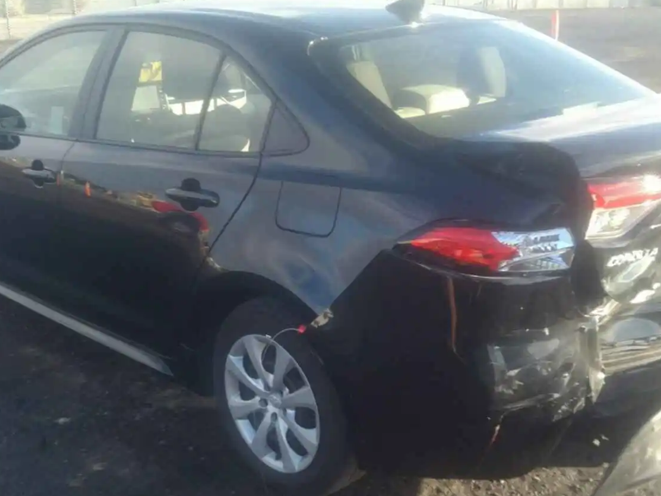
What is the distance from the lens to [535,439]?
275cm

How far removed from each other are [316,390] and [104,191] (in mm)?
1370

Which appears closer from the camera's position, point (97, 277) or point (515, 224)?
point (515, 224)

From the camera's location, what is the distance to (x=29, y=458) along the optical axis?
3617 millimetres

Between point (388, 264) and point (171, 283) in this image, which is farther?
point (171, 283)

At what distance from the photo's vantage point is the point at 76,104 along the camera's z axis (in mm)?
4110

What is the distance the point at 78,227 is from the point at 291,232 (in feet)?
4.46

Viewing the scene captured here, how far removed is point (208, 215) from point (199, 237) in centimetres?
9

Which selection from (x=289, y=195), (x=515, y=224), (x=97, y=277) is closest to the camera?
(x=515, y=224)

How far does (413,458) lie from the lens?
2.90m

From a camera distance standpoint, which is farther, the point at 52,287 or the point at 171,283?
the point at 52,287

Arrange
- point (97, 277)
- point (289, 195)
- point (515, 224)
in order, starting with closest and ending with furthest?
point (515, 224) → point (289, 195) → point (97, 277)

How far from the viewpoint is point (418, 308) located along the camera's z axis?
2.70 m

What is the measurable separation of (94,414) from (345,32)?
1.94m

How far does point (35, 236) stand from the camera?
170 inches

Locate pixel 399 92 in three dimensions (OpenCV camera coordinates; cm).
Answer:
(24, -54, 328)

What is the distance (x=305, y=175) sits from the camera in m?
3.05

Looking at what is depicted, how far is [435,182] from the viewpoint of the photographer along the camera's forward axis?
272 centimetres

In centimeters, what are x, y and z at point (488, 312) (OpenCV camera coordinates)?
(45, 18, 261)

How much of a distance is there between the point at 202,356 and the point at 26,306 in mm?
1437

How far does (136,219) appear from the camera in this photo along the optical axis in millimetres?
3648

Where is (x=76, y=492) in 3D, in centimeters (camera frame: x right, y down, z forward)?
(-95, 91, 338)

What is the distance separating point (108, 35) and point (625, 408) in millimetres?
2669
